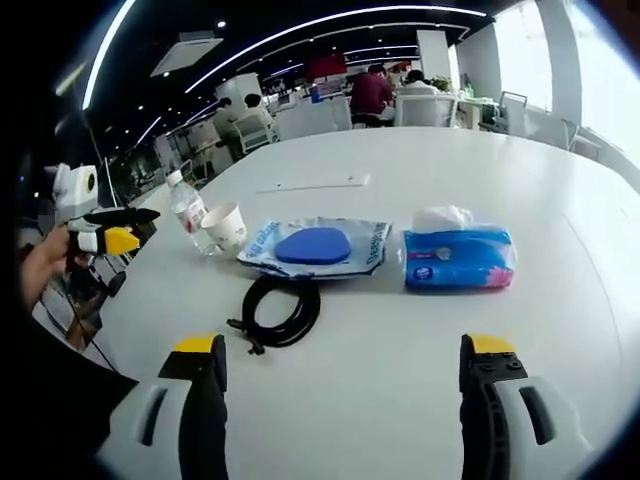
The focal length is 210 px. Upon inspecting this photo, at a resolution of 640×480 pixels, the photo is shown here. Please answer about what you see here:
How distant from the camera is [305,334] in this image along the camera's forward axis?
22.6 centimetres

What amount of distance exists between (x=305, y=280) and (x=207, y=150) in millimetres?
4624

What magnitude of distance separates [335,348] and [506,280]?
218 mm

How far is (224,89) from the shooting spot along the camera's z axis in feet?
11.694

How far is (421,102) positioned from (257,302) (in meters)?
1.368

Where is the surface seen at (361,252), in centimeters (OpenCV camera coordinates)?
(3.5, 1.2, 28.3)

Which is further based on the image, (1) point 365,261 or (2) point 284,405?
(1) point 365,261

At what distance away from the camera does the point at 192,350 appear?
0.074m

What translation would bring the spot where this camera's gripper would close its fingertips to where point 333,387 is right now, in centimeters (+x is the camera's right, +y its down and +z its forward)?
(-1.3, 8.8, 4.8)

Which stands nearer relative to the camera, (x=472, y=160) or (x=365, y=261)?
(x=365, y=261)

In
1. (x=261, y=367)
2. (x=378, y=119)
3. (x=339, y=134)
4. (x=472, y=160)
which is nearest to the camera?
(x=261, y=367)

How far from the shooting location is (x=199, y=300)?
29.5cm

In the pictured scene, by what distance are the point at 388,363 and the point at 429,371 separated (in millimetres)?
44

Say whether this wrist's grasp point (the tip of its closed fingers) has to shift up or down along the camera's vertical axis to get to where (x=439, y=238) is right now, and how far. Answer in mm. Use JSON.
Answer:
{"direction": "up", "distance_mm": 61}

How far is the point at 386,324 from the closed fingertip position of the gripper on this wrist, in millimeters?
107

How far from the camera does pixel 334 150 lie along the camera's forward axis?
0.727 meters

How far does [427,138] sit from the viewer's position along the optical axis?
702 mm

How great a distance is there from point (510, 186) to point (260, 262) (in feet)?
1.870

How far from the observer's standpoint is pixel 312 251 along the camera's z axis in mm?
303

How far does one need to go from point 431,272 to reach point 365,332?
100 mm

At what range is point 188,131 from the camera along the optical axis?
3.737 m

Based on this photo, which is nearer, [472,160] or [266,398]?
[266,398]

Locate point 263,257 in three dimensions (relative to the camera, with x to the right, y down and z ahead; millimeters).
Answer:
(-113, 22, 317)

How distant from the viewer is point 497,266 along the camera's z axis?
0.630 feet

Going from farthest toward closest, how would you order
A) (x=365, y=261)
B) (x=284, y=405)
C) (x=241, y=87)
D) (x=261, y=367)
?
(x=241, y=87), (x=365, y=261), (x=261, y=367), (x=284, y=405)

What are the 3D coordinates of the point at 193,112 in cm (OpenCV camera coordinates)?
(-368.7, -340.8, 376.0)

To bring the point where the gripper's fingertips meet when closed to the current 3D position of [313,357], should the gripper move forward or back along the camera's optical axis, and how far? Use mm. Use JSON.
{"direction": "forward", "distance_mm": 77}
